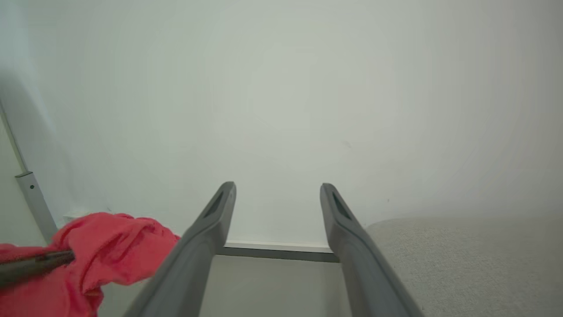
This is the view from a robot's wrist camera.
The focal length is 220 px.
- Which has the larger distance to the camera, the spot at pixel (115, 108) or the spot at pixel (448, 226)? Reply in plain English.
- Looks like the spot at pixel (115, 108).
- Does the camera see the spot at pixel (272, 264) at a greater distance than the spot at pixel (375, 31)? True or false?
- true
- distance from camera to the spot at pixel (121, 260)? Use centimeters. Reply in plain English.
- Maybe 19.2 cm.
